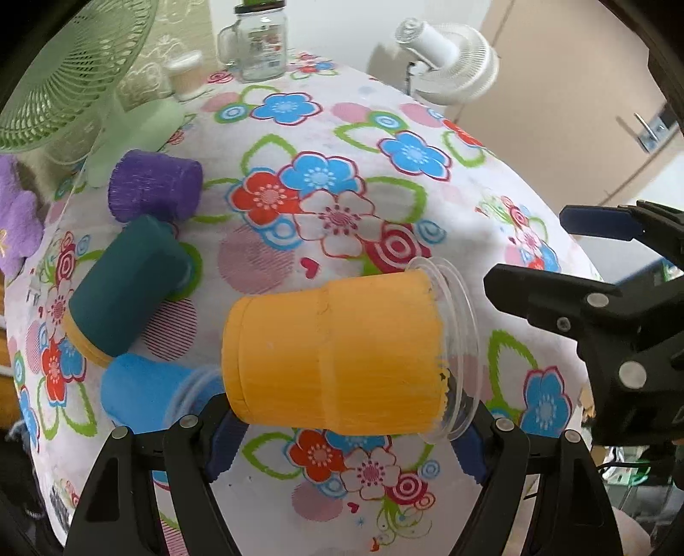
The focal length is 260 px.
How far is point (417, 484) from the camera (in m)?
0.15
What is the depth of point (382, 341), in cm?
7.5
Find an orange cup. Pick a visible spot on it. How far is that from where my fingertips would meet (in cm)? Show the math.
Where the fingertips would meet: at (343, 366), depth ≈ 13.1 cm
Orange cup: at (337, 355), depth ≈ 7.5 cm
Ahead = object depth - fingertip depth = 7.5 - 13.1 = -5.6 cm
Right of the fingertips ≈ -0.2 cm
Down from the fingertips ≈ -1.8 cm
Distance = sqrt(ahead^2 + right^2 + down^2) = sqrt((-5.6)^2 + (-0.2)^2 + (-1.8)^2) = 5.9 cm
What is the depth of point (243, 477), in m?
0.14
